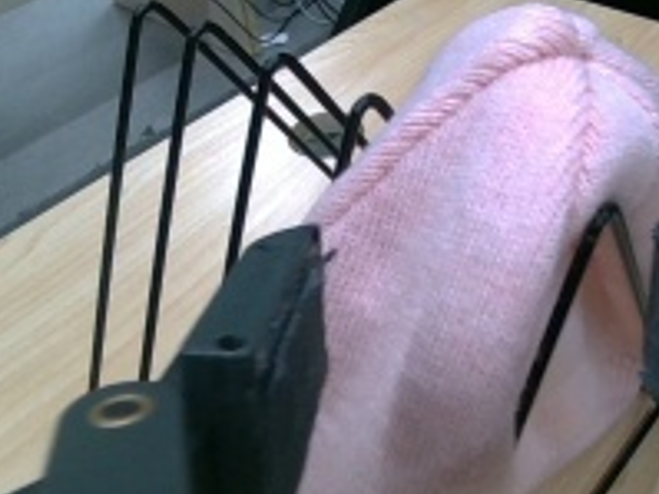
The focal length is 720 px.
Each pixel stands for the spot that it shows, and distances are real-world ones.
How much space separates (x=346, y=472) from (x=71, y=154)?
58.18 inches

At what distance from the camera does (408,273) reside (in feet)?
0.449

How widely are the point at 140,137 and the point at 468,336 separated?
1.473 meters

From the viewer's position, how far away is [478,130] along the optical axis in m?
0.134

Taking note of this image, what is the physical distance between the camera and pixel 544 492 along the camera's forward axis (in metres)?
0.274

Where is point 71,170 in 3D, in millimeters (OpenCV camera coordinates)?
(-499, -150, 1474)

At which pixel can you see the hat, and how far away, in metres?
(491, 190), 0.129 metres

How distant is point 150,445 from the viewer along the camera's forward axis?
6.3cm

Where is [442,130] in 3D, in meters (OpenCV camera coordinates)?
(0.022, -0.023, 0.138)

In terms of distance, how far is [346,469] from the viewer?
0.145 metres

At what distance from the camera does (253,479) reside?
76 millimetres

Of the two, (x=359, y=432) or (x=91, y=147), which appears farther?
(x=91, y=147)

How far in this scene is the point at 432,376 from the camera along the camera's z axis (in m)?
0.129

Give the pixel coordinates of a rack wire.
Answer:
(170, 157)

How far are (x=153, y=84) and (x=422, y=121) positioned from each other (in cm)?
161.5

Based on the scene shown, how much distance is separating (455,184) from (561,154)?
0.020m

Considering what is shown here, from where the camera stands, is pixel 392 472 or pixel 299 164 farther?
pixel 299 164

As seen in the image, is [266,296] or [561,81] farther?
[561,81]

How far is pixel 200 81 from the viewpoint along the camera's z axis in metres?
1.650
